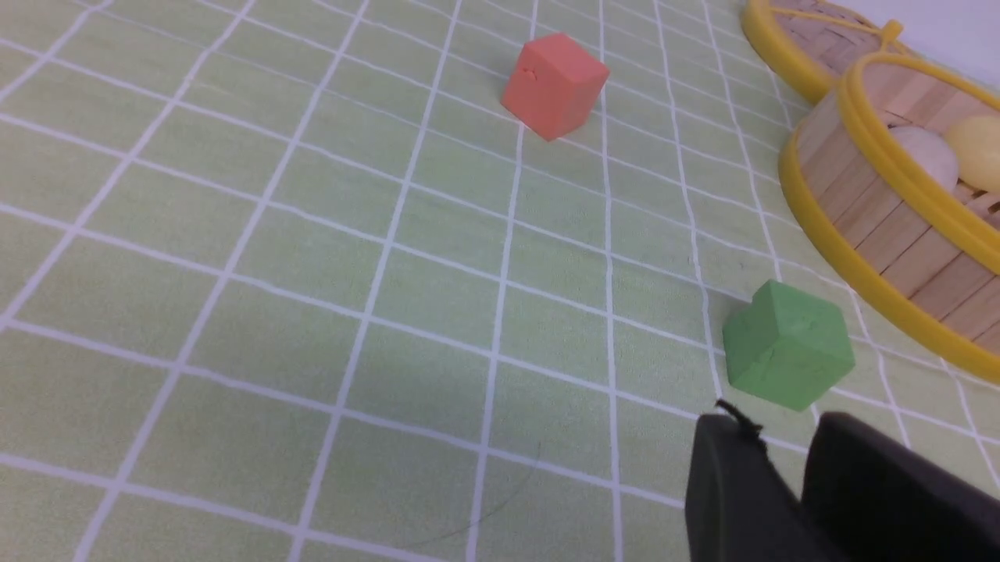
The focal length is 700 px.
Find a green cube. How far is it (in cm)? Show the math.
Location: (786, 342)
Edge pixels: (767, 400), (809, 294)
Apparent size = √((809 − 767)² + (400 − 294)²) = 114 px
True size ≈ 4.8 cm
Distance from the camera = focal length × true size / apparent size = 700 × 4.8 / 114 = 29.5 cm
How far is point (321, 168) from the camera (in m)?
0.288
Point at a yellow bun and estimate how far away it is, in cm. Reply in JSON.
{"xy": [973, 133], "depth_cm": 50.0}
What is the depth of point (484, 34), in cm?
42.0
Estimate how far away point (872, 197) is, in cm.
37.0
